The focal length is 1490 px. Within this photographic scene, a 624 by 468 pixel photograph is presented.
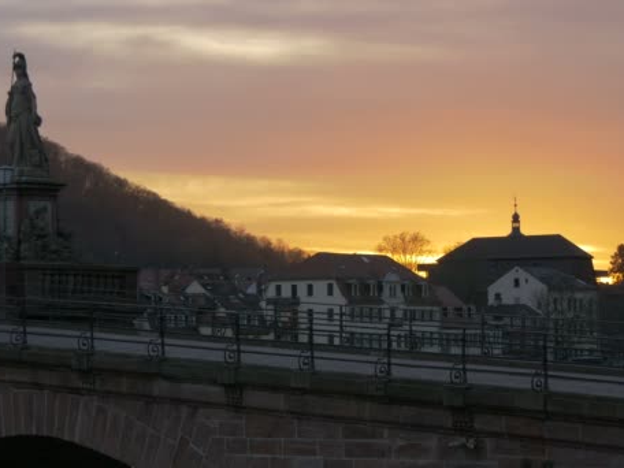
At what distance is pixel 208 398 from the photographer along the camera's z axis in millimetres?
18130

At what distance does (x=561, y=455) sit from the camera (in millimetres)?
15830

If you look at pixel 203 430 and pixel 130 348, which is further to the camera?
pixel 130 348

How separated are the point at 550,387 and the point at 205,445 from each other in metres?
4.23

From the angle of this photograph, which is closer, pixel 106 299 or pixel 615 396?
pixel 615 396

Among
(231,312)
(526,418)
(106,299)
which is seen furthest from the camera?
(106,299)

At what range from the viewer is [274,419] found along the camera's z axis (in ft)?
58.1

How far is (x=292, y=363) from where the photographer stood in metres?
19.9

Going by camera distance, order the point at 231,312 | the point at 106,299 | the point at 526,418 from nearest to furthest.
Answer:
the point at 526,418 < the point at 231,312 < the point at 106,299

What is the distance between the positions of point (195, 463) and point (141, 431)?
0.98 metres

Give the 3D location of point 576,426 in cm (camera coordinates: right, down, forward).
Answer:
(279, 202, 1568)

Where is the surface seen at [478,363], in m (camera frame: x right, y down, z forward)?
(2.46, 1.91, 22.04)

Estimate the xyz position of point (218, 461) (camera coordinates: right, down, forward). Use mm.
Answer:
(-1120, 2724, 17878)

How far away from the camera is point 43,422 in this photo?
19.7 meters

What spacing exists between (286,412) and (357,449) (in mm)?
1048

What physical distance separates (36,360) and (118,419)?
5.05 feet

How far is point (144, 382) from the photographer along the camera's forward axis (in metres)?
18.6

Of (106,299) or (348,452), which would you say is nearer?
(348,452)

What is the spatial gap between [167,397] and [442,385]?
3.84 meters

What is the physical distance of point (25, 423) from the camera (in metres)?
19.8

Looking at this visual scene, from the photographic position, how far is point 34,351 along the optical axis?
19665 mm

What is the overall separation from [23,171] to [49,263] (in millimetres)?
2829

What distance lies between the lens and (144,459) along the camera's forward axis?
18.2 metres
